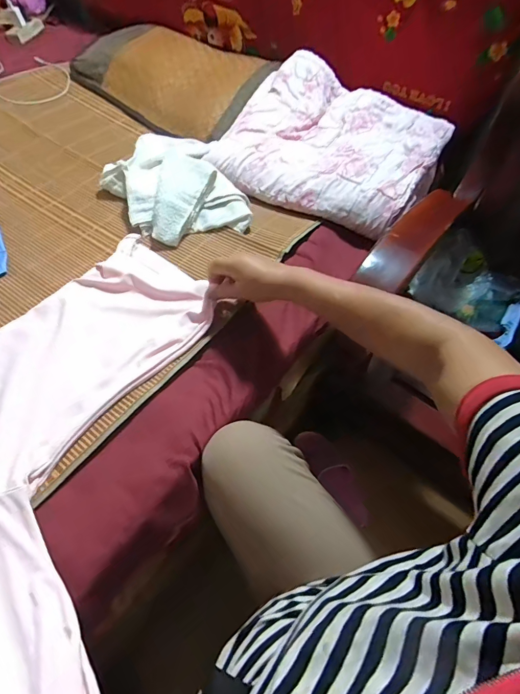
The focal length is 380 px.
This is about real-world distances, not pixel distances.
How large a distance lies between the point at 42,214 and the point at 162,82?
19.76 inches

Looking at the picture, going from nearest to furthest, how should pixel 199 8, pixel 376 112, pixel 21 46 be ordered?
pixel 376 112, pixel 199 8, pixel 21 46

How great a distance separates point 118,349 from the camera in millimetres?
567

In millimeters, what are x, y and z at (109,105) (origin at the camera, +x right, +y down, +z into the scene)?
(-393, -627, 1010)

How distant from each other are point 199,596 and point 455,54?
1.254 meters

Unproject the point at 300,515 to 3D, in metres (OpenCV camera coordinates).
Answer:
(0.048, 0.205, 0.463)

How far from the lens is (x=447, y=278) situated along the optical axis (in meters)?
0.877

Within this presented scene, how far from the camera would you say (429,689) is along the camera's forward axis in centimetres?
20.8

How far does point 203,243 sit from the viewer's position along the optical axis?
739 mm

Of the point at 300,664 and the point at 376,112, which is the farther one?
the point at 376,112

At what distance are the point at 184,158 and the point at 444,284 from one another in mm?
623

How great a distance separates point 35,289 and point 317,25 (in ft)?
4.451

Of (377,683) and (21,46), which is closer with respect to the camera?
(377,683)

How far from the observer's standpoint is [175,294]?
0.638 meters

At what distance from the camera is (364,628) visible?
253mm

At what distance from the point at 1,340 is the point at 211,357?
30.7cm

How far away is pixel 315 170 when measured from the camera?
2.521 ft

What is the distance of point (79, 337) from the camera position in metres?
0.573

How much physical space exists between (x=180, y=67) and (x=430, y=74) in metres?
0.653

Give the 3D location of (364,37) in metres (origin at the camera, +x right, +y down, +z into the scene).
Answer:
(0.320, -0.946, 1.203)

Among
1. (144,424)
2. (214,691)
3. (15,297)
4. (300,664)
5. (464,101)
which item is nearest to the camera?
(300,664)

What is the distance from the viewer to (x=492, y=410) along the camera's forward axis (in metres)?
0.306

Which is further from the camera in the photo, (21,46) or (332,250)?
(21,46)
